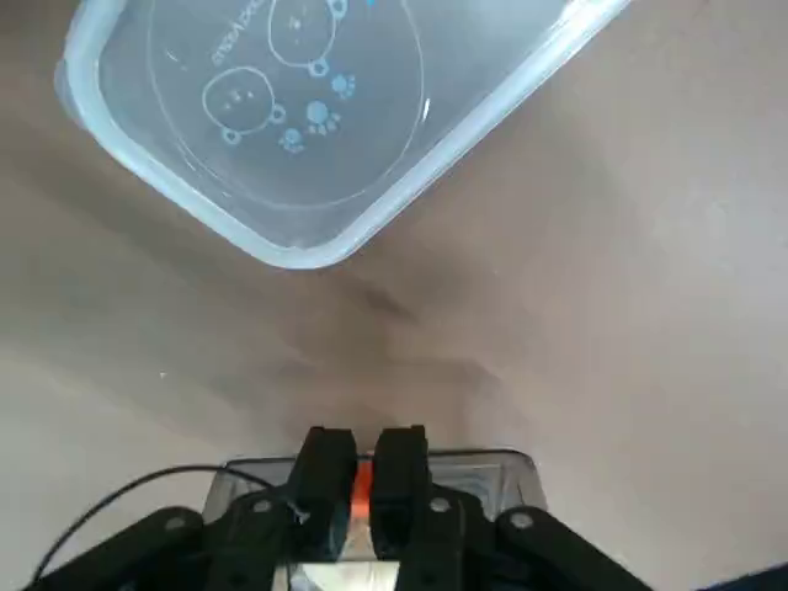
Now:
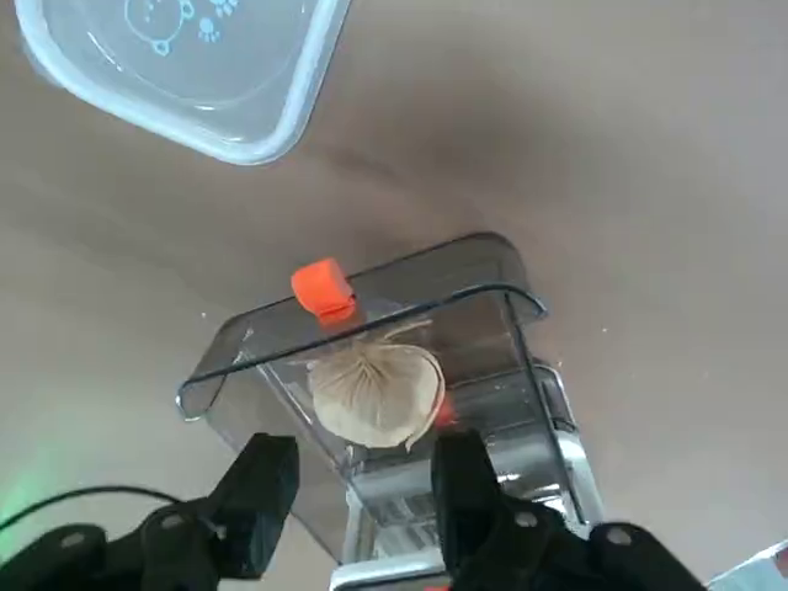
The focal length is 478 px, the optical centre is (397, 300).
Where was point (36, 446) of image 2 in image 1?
out of view
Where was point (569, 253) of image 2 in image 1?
[544, 403]
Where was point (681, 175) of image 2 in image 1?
[653, 371]
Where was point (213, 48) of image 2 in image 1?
[290, 156]
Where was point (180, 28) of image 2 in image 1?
[261, 128]
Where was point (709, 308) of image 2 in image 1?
[629, 462]
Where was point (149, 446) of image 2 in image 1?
[40, 477]
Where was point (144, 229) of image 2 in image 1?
[130, 288]
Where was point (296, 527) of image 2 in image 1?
hidden
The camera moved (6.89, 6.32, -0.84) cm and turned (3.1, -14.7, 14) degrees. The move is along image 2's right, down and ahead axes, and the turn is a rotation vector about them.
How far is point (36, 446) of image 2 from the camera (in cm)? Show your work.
In image 1: out of view, so can't triangulate
Depth ≈ 33.8 cm
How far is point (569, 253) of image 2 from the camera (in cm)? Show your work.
In image 1: (544, 403)
Lens distortion: small
Corrected for the turn = (544, 403) rotated by (-3.1, 14.7, -14) degrees = (724, 385)
Parallax in x = 724 - 569 = 155 px
Pixels from centre = 724 - 397 = 327 px
Depth = (focal length * move right - pixels from centre * move ahead) / parallax = (478 * 6.89 - 327 * (-0.84)) / 155 = (3293.42 - (-274.68)) / 155 = 3568.1 / 155 = 23.0 cm
